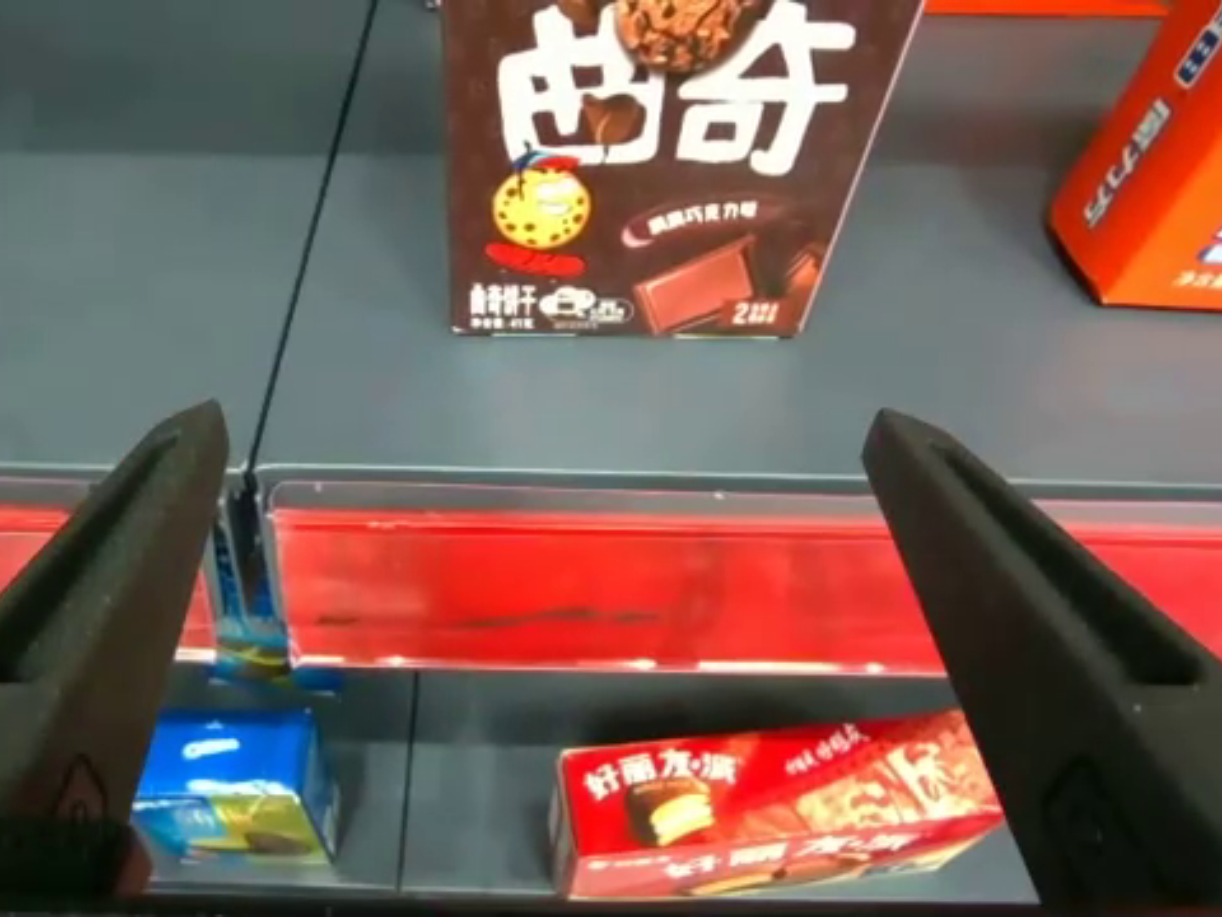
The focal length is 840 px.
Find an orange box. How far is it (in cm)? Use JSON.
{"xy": [1197, 154], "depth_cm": 20.0}
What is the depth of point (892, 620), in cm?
21.5
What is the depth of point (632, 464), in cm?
19.7
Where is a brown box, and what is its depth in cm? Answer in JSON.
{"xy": [673, 154], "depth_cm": 18.2}
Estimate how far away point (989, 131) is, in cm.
28.3
